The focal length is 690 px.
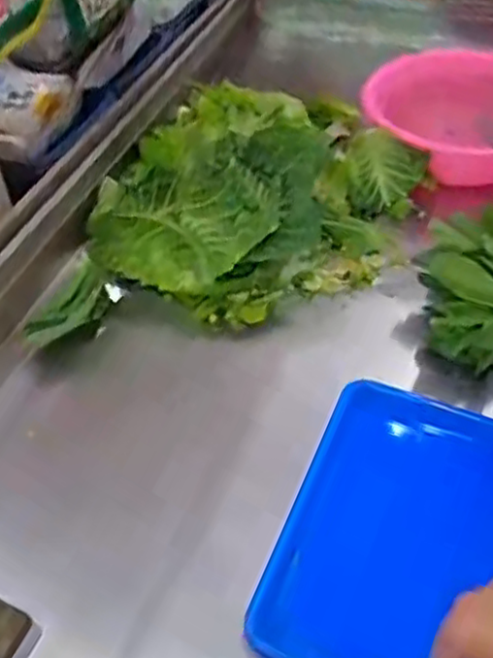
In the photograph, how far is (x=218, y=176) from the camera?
0.954 metres

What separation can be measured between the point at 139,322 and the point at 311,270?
0.247 metres

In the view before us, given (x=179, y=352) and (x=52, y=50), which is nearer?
(x=179, y=352)

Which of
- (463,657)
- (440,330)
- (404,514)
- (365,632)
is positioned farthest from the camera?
(440,330)

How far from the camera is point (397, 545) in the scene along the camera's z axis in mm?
696

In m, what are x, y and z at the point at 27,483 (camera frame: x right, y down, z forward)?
(-0.269, 0.191, 0.842)

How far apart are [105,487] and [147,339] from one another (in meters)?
0.194

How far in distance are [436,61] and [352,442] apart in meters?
0.799

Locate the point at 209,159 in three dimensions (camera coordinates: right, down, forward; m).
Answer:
(-0.052, -0.235, 0.958)

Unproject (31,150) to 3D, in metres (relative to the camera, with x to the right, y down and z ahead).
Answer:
(-0.343, -0.284, 1.094)

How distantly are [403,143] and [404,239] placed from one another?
142 mm

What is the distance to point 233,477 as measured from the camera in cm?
85.5

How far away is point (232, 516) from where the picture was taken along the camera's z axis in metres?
0.850

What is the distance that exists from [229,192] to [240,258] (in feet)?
0.362

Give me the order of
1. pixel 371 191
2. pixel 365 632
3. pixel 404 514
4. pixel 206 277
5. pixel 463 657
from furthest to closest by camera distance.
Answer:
pixel 371 191
pixel 206 277
pixel 404 514
pixel 365 632
pixel 463 657

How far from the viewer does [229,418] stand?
0.858m

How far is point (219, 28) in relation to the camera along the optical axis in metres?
1.588

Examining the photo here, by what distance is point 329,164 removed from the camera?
1025 mm

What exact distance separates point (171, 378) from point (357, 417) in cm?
24.9

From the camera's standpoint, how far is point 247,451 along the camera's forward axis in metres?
0.855

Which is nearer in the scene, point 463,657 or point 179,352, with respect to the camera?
point 463,657

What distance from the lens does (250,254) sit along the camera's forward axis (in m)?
0.900

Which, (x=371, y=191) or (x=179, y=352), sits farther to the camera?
(x=371, y=191)
